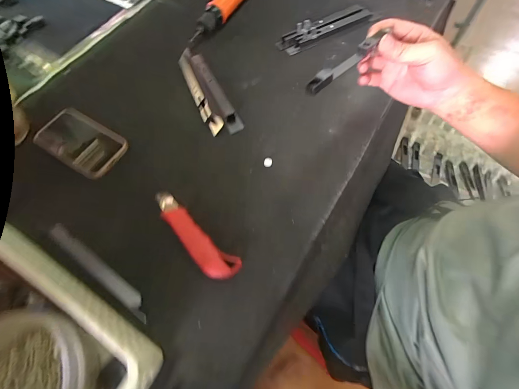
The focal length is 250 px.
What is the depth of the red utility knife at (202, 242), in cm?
34.1
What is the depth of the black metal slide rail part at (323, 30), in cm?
50.3
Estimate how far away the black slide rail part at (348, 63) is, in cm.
29.7
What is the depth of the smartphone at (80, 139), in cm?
42.1
